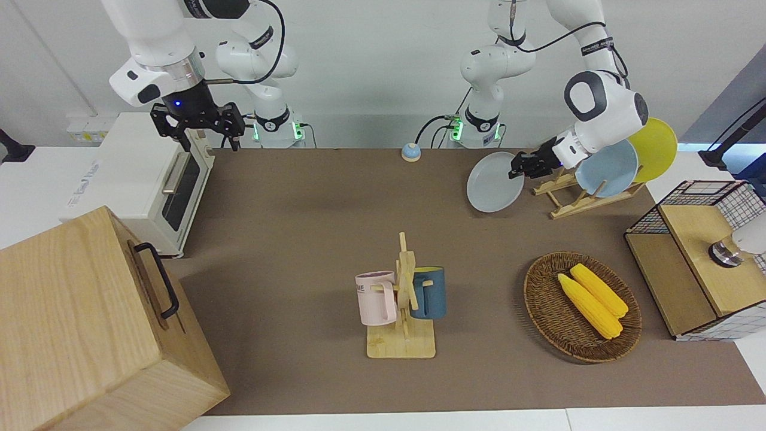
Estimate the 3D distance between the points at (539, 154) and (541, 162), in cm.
3.7
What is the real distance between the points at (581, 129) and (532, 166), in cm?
15.8
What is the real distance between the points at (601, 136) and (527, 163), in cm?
19.4
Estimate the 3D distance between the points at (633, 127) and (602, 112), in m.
0.069
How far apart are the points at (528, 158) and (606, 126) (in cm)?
19.9
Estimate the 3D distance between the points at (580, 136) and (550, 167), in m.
0.114
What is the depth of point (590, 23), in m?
0.855
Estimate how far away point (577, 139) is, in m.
0.858
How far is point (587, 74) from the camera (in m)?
0.816
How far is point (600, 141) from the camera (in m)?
0.833
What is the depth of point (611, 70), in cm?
88.0
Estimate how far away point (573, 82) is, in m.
0.835
